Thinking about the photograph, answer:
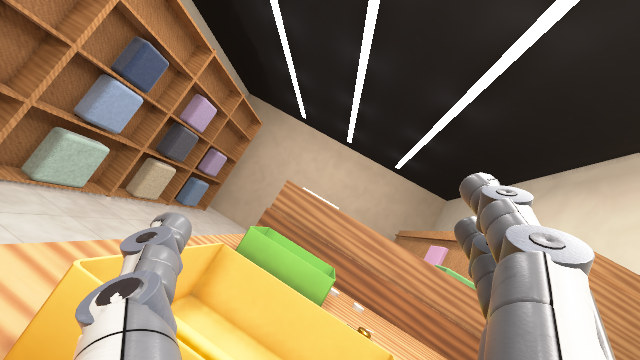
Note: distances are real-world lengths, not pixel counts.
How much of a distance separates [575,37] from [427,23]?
1.069 m

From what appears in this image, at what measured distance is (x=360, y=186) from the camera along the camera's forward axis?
21.272 ft

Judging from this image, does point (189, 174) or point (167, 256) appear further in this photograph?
point (189, 174)

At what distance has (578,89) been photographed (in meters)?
2.126

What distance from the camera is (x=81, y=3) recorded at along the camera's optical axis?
2.276 meters

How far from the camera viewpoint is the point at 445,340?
1268mm

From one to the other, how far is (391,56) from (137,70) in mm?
2837

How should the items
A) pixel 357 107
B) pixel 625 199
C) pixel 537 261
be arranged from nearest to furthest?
pixel 537 261 → pixel 625 199 → pixel 357 107

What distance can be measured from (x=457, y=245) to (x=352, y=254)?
2076 mm

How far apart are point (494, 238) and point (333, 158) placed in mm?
6617

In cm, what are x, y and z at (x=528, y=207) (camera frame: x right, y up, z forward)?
(7.2, -0.9, 8.8)

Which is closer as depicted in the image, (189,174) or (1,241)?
(1,241)

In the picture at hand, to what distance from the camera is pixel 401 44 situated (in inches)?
106.58

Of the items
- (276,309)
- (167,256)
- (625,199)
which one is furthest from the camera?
(625,199)

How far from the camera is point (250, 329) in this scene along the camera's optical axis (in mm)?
468

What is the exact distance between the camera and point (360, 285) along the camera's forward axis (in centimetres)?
133.8

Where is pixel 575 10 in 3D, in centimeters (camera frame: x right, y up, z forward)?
(168.7, 111.9, 167.7)

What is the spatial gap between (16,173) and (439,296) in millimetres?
3728

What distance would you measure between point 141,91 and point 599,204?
5214 millimetres

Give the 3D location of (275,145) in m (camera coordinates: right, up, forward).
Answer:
(-1.194, 0.926, 6.817)

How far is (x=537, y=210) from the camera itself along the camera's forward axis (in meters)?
3.169

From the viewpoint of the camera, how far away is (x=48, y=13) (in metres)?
2.159

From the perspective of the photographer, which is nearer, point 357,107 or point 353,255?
point 353,255
